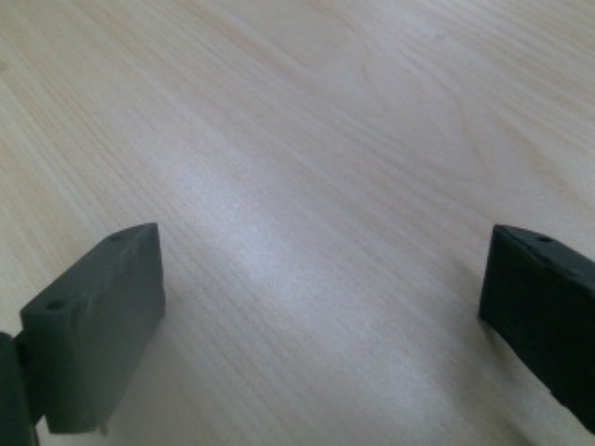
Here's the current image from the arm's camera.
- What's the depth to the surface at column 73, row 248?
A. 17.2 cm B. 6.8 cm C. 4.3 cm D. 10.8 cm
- D
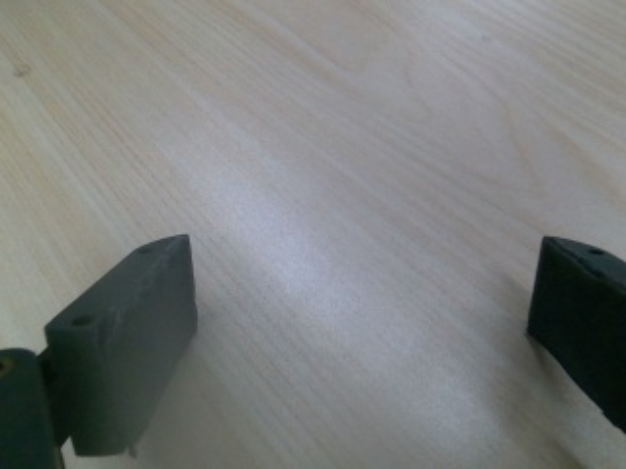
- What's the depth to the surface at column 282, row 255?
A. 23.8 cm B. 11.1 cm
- B
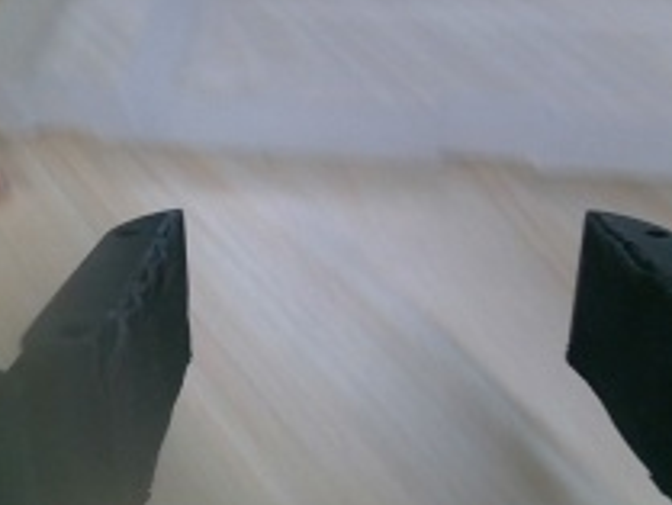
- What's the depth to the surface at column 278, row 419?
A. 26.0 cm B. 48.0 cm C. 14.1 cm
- C
